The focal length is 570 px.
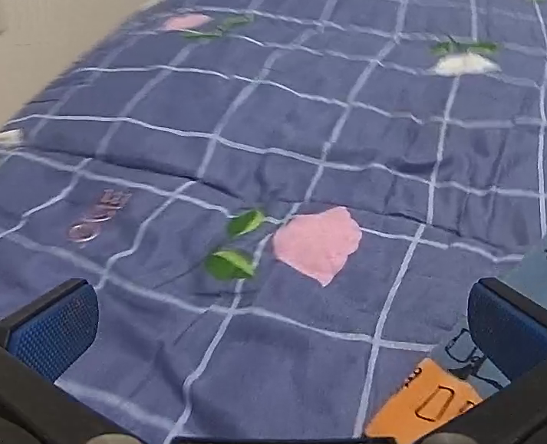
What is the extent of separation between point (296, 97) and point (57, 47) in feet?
4.030

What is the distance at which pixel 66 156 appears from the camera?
34.8cm

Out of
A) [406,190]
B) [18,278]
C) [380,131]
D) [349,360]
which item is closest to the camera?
[349,360]

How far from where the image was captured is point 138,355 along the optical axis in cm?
23.5

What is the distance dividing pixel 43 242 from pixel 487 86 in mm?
316

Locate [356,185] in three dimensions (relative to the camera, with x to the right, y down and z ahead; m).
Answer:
(0.046, -0.019, 0.315)

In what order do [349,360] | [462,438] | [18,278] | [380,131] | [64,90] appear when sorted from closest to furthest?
[462,438]
[349,360]
[18,278]
[380,131]
[64,90]

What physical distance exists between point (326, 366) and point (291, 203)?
103 millimetres

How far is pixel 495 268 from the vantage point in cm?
26.6

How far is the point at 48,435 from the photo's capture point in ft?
0.215

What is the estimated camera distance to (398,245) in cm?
27.8

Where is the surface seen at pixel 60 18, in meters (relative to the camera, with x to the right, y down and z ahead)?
(-0.566, -0.524, 1.375)

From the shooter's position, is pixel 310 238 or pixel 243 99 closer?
pixel 310 238

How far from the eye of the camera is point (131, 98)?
0.381 metres

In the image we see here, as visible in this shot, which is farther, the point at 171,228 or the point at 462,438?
the point at 171,228

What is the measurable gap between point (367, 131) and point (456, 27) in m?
0.191

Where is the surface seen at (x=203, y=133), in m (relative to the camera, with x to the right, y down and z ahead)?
(-0.043, -0.054, 0.348)

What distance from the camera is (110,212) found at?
1.007 ft

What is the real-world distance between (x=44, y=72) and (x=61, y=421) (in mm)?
1474

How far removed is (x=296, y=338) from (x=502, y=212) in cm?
13.6

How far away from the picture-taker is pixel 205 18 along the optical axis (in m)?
0.483

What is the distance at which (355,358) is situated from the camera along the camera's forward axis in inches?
9.06
